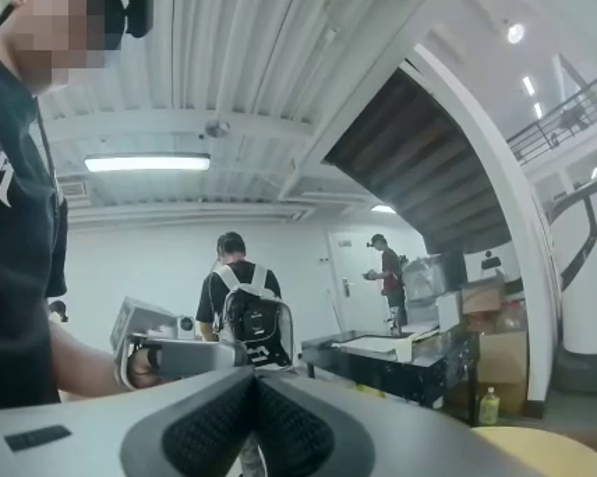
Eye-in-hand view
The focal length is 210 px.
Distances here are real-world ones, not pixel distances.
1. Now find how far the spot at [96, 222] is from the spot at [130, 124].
1.799 metres
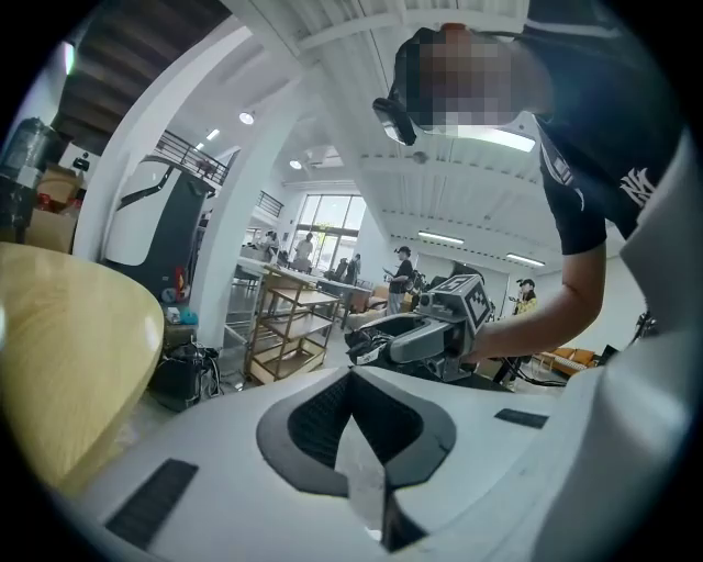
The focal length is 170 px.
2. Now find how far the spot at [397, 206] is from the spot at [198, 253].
3.859 metres
